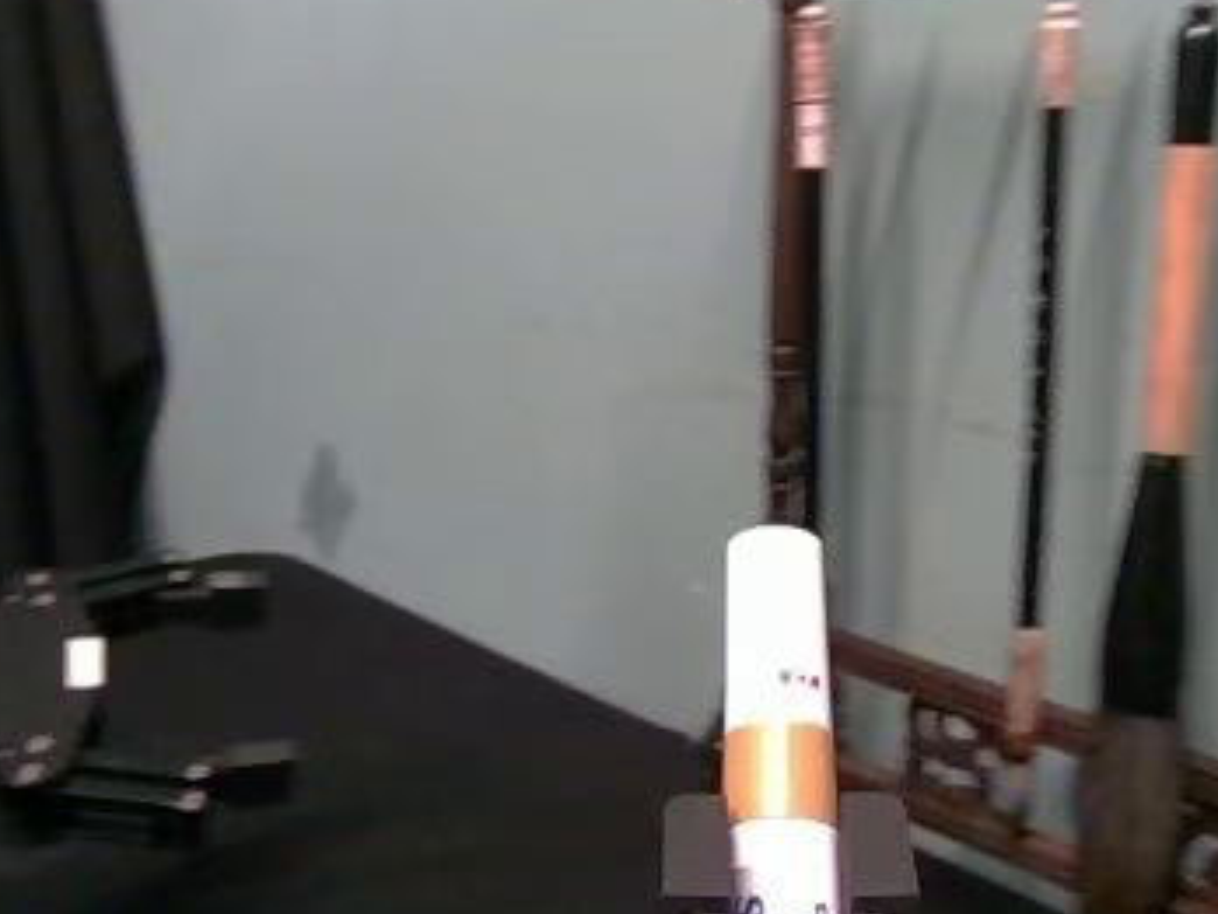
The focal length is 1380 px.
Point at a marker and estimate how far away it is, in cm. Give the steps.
Position in the image: (778, 737)
Edge pixels: (730, 821), (835, 818)
Span in pixels = √((835 − 730)² + (821 − 818)²) = 105 px
Physical span ≈ 1.2 cm
Distance from the camera = focal length × physical span ÷ span in pixels = 1380 × 1.2 ÷ 105 = 15.8 cm
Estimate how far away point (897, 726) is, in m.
0.525
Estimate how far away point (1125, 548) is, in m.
0.374
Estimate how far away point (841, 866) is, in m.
0.153
